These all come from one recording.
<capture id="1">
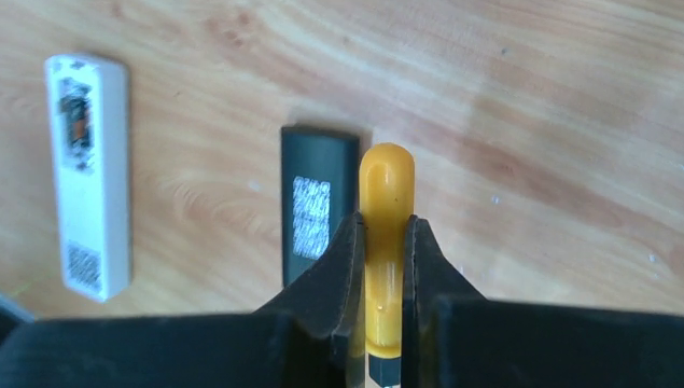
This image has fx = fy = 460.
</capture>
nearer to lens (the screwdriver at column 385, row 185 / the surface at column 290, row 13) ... The screwdriver at column 385, row 185.
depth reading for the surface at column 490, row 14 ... 17.8 centimetres.
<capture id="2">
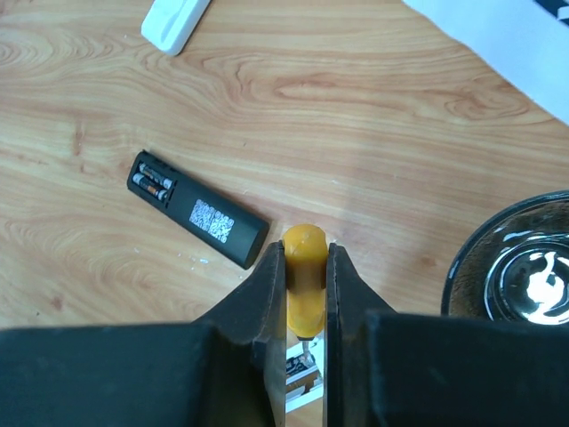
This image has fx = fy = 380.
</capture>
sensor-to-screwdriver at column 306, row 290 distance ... 13.5 centimetres.
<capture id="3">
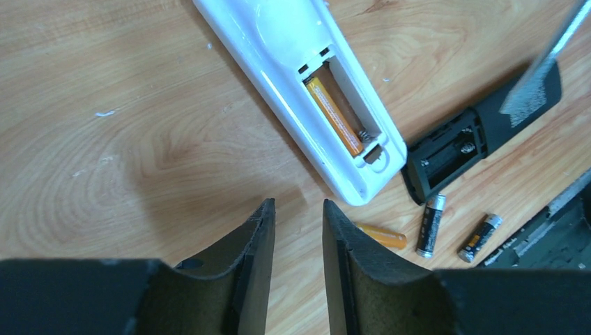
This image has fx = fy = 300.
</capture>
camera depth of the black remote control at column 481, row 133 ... 19.6 centimetres.
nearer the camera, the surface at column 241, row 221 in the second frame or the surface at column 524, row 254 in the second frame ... The surface at column 524, row 254 in the second frame.
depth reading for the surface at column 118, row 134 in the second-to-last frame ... 37.8 centimetres.
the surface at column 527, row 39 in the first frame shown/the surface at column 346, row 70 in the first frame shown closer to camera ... The surface at column 527, row 39 in the first frame shown.
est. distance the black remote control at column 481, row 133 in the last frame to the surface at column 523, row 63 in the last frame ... 8.1 centimetres.
